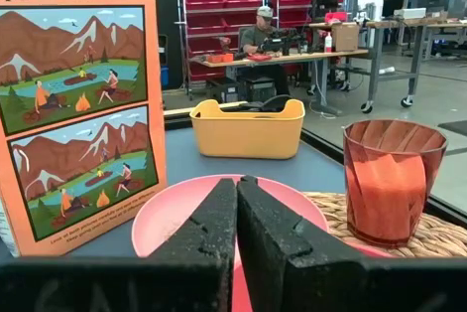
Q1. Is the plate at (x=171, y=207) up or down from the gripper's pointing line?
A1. Move down.

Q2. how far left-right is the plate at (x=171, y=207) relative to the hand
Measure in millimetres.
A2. I'd say 46 millimetres to the left.

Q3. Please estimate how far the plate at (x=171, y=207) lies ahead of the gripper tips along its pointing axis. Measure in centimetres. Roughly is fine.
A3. Roughly 22 centimetres.

